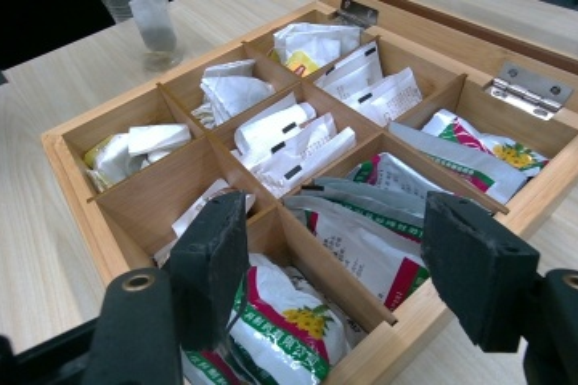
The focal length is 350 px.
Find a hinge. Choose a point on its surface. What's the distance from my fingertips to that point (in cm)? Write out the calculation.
Where the fingertips would meet: pixel (332, 212), depth ≈ 11.2 cm
Hinge: pixel (530, 92), depth ≈ 19.3 cm
Ahead = object depth - fingertip depth = 19.3 - 11.2 = 8.1 cm
Right of the fingertips ≈ 11.7 cm
Down from the fingertips ≈ -6.2 cm
Distance = sqrt(ahead^2 + right^2 + down^2) = sqrt(8.1^2 + 11.7^2 + (-6.2)^2) = 15.5 cm
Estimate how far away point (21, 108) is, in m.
0.371
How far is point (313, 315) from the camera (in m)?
0.136
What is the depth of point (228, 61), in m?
0.256
